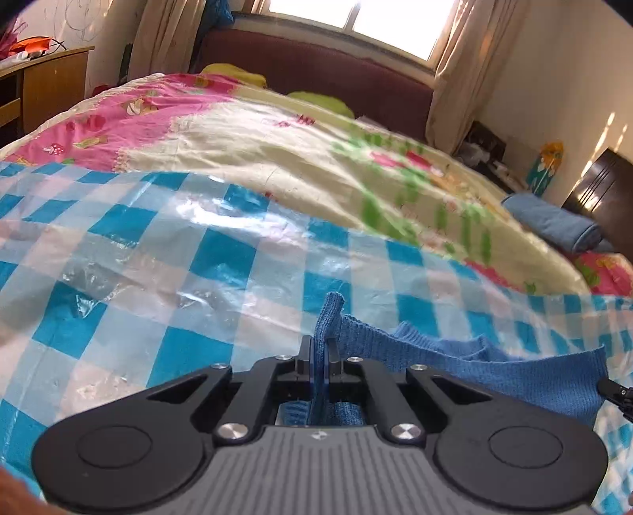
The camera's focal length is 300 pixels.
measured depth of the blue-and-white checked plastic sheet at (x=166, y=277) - 0.8 feet
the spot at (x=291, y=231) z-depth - 1.1 feet
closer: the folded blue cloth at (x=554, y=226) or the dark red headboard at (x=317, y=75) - The folded blue cloth
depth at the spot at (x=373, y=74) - 5.1 feet
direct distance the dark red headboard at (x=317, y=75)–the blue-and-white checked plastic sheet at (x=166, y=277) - 6.0 feet
